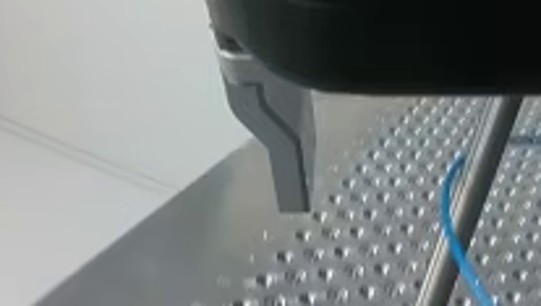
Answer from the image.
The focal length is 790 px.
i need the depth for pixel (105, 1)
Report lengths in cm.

148.0

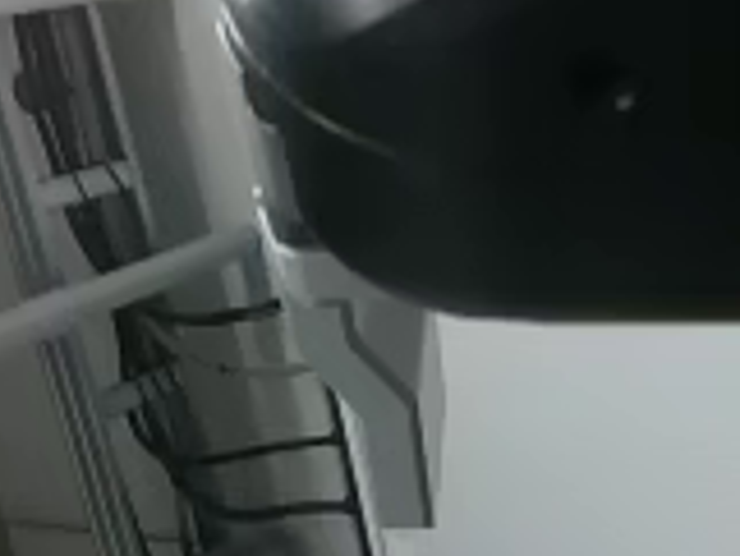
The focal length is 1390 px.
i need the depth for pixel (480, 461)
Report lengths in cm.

172.0

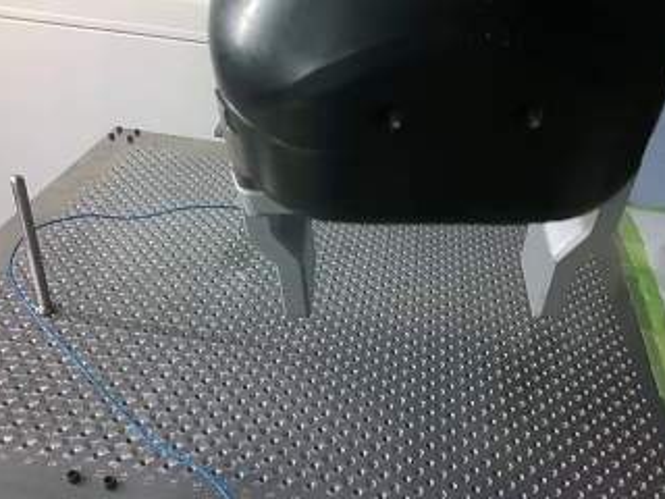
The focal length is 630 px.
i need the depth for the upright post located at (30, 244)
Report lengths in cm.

64.1

